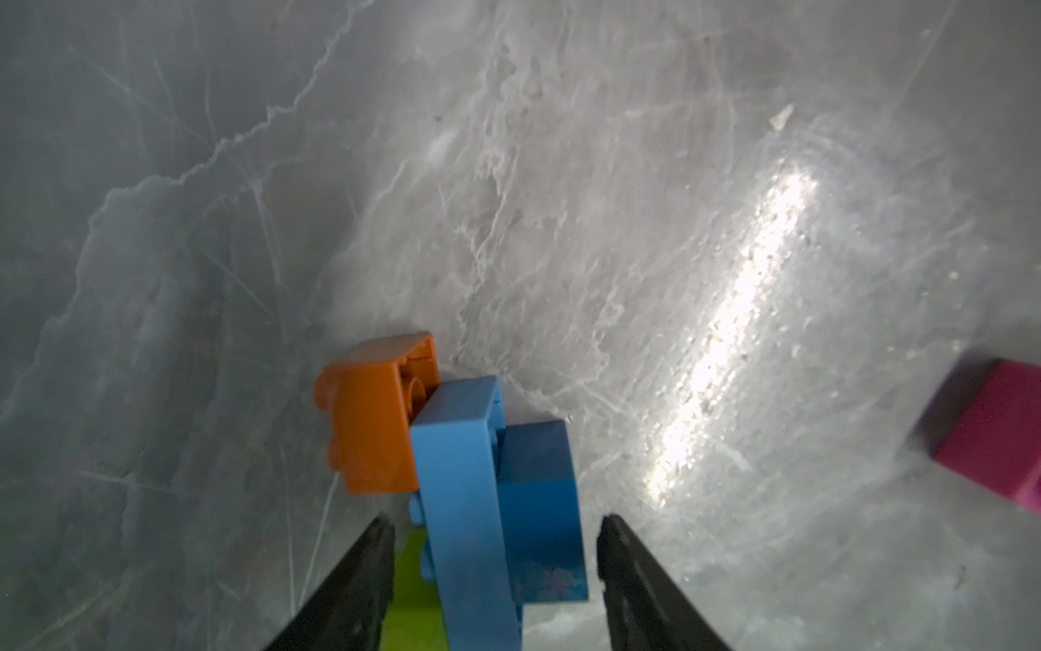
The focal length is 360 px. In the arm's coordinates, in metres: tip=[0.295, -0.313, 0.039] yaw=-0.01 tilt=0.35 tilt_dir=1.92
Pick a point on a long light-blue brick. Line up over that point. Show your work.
Long light-blue brick: pixel (462, 495)
Spot straight below the gripper: (503, 533)
Gap right in the picture: about -0.009 m
Gap up in the picture: about 0.015 m
Picture right, in the arm's axes = (cos(yaw), sin(yaw)) = (cos(-0.01), sin(-0.01)) = (1.000, -0.010)
Picture up, in the arm's axes = (-sin(yaw), cos(yaw)) = (0.010, 1.000)
Move = gap right * picture right + gap up * picture up = -0.009 * (1.000, -0.010) + 0.015 * (0.010, 1.000) = (-0.009, 0.015) m
New position = tip + move = (0.295, -0.313) + (-0.009, 0.015) = (0.286, -0.298) m
Length of the move = sqrt((-0.009)^2 + 0.015^2) = 0.017 m
Lined up before moving (within 0.02 m)? 0.017 < 0.02, so yes
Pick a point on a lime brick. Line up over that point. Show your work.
Lime brick: pixel (413, 592)
Spot straight below the gripper: (503, 533)
Gap right in the picture: about -0.016 m
Gap up in the picture: about 0.002 m
Picture right, in the arm's axes = (cos(yaw), sin(yaw)) = (cos(-0.01), sin(-0.01)) = (1.000, -0.010)
Picture up, in the arm's axes = (-sin(yaw), cos(yaw)) = (0.010, 1.000)
Move = gap right * picture right + gap up * picture up = -0.016 * (1.000, -0.010) + 0.002 * (0.010, 1.000) = (-0.016, 0.002) m
New position = tip + move = (0.295, -0.313) + (-0.016, 0.002) = (0.279, -0.311) m
Length of the move = sqrt((-0.016)^2 + 0.002^2) = 0.016 m
Lined up before moving (within 0.02 m)? 0.016 < 0.02, so yes
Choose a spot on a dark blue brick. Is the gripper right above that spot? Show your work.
Dark blue brick: pixel (540, 495)
Spot straight below the gripper: (503, 533)
Gap right in the picture: about 0.010 m
Gap up in the picture: about 0.014 m
Picture right, in the arm's axes = (cos(yaw), sin(yaw)) = (cos(-0.01), sin(-0.01)) = (1.000, -0.010)
Picture up, in the arm's axes = (-sin(yaw), cos(yaw)) = (0.010, 1.000)
Move = gap right * picture right + gap up * picture up = 0.010 * (1.000, -0.010) + 0.014 * (0.010, 1.000) = (0.010, 0.014) m
New position = tip + move = (0.295, -0.313) + (0.010, 0.014) = (0.305, -0.299) m
Length of the move = sqrt(0.010^2 + 0.014^2) = 0.017 m
Lined up (within 0.02 m)? 0.017 < 0.02, so yes
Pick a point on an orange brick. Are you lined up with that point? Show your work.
Orange brick: pixel (375, 416)
Spot straight below the gripper: (503, 533)
Gap right in the picture: about -0.029 m
Gap up in the picture: about 0.033 m
Picture right, in the arm's axes = (cos(yaw), sin(yaw)) = (cos(-0.01), sin(-0.01)) = (1.000, -0.010)
Picture up, in the arm's axes = (-sin(yaw), cos(yaw)) = (0.010, 1.000)
Move = gap right * picture right + gap up * picture up = -0.029 * (1.000, -0.010) + 0.033 * (0.010, 1.000) = (-0.029, 0.033) m
New position = tip + move = (0.295, -0.313) + (-0.029, 0.033) = (0.266, -0.280) m
Length of the move = sqrt((-0.029)^2 + 0.033^2) = 0.044 m
Lined up (within 0.02 m)? 0.044 >= 0.02, so no
